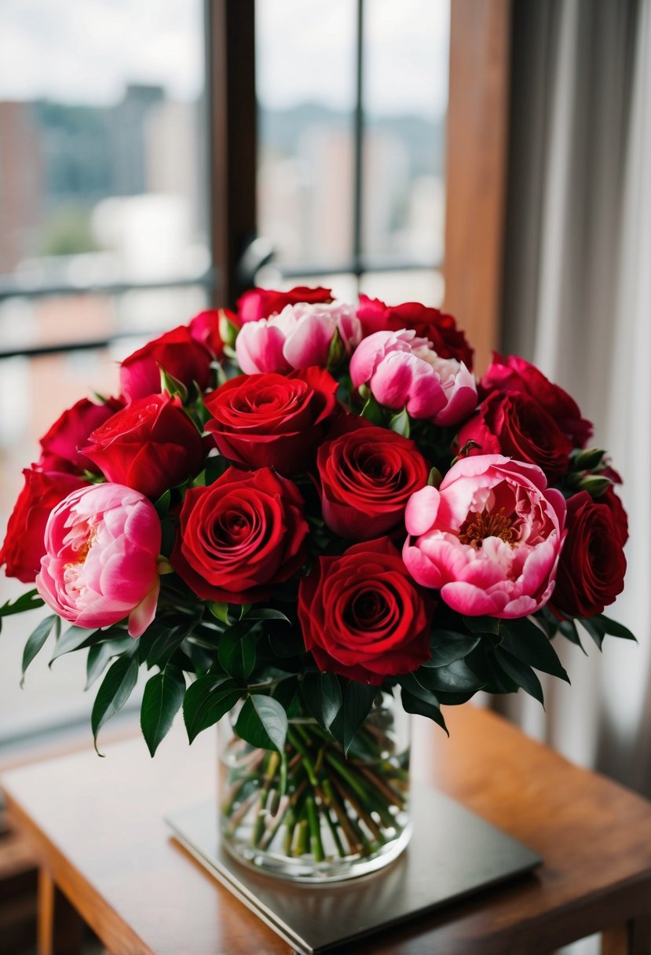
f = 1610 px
Whats the length of the green leaf located at (114, 691)
Round it.
7 cm
How wide do my fingers need to spread to hold the pink peony bloom located at (487, 537)? Round it.
10 cm
Which one is more in the foreground, the glass vase located at (319, 797) or the dark red rose located at (364, 614)?
the dark red rose
In the real world, how wide is the dark red rose located at (364, 614)? Round it.
8 cm
Please work out how wide the glass vase located at (319, 797) is. Round it.
12 cm
